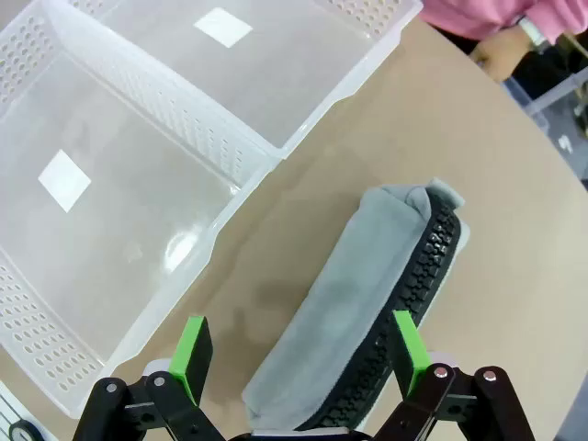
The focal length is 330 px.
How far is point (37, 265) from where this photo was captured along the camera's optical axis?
22.6 centimetres

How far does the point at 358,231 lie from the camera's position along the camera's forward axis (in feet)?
0.845

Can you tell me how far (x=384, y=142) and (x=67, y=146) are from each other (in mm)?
289

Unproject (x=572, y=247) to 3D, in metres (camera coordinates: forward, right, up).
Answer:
(0.320, 0.357, -0.026)

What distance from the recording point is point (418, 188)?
0.733 feet

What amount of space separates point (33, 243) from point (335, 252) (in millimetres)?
263

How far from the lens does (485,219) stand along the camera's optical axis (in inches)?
11.76

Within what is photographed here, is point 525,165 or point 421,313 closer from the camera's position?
point 421,313

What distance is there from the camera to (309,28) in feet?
0.969

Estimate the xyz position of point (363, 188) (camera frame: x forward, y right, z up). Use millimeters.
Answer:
(281, 59, 33)

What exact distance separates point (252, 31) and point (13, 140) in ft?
0.860

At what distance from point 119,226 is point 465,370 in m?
0.337

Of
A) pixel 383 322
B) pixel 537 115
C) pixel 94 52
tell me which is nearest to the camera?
pixel 383 322

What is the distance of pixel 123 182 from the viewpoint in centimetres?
24.9

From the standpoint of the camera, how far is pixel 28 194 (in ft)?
0.762

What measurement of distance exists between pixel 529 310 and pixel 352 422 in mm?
261

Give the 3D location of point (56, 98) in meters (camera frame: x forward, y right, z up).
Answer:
(0.247, -0.230, 0.124)

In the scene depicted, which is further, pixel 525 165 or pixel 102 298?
pixel 525 165

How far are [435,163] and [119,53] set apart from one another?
287mm

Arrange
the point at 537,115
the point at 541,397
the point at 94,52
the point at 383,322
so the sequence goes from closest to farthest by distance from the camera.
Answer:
1. the point at 383,322
2. the point at 94,52
3. the point at 541,397
4. the point at 537,115

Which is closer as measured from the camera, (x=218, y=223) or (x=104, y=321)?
(x=218, y=223)

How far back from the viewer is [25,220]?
0.751 ft

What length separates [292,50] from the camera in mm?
288
